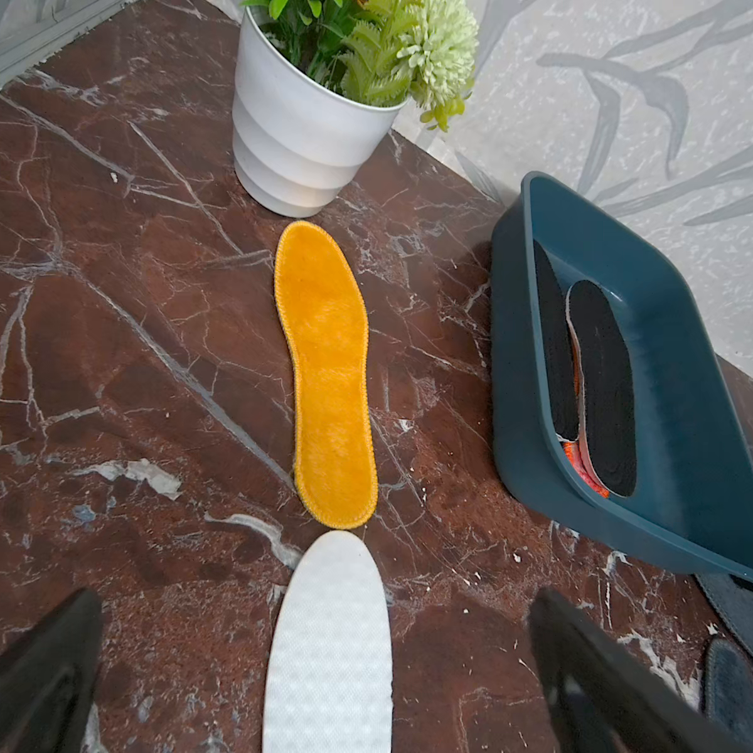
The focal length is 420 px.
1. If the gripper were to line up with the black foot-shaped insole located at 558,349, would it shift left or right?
Pretty sure it's right.
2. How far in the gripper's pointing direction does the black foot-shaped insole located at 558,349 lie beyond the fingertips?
Approx. 30 cm.
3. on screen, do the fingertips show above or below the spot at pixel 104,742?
The fingertips appear above the spot at pixel 104,742 in the frame.
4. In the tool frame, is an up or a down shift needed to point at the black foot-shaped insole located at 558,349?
It's down.
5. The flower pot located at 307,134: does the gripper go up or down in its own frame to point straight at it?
It's up.
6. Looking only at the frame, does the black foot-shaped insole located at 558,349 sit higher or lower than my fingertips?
In the frame, the black foot-shaped insole located at 558,349 appears higher than the fingertips.
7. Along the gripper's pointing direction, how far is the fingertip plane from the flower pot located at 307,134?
Around 27 cm to go.
